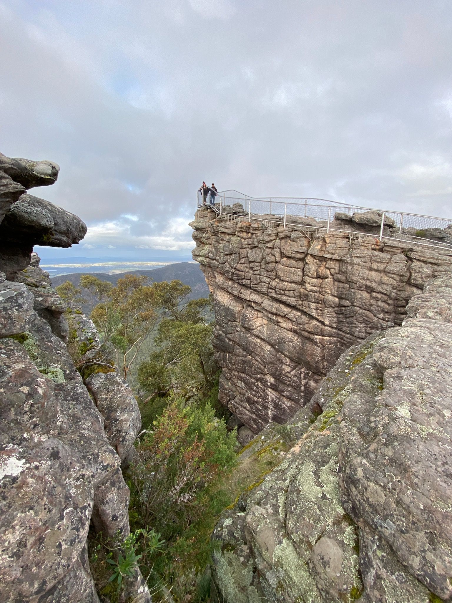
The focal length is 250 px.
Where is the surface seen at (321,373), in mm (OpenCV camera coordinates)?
(6086, 4590, 15969)

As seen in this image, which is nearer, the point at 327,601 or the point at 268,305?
the point at 327,601

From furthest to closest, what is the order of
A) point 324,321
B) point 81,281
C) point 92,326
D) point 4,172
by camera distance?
1. point 81,281
2. point 324,321
3. point 92,326
4. point 4,172

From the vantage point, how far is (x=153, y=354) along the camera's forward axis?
78.4 feet

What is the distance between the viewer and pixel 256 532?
4039 mm

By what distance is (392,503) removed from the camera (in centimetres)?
319

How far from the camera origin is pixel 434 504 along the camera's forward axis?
3016 mm

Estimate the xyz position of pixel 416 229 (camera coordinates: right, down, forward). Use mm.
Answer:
(11857, -4502, 15664)

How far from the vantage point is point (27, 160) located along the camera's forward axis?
18.2 feet

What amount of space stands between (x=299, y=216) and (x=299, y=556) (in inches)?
677

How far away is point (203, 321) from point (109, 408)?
80.7 feet

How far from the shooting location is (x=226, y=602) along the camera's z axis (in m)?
4.07

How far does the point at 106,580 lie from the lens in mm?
3129

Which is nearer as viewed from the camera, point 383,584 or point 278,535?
point 383,584

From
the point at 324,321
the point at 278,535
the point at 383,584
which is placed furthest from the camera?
the point at 324,321

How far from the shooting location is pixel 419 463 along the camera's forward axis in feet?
10.7

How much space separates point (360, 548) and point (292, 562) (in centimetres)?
101

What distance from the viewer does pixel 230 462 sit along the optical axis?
666 centimetres

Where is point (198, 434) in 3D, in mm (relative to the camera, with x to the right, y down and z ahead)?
(-853, 4129, 7793)

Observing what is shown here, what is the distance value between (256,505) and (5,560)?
3473 mm

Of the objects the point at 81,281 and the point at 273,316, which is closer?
the point at 273,316

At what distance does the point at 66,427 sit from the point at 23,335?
1879mm

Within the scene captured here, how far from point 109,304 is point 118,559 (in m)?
24.5
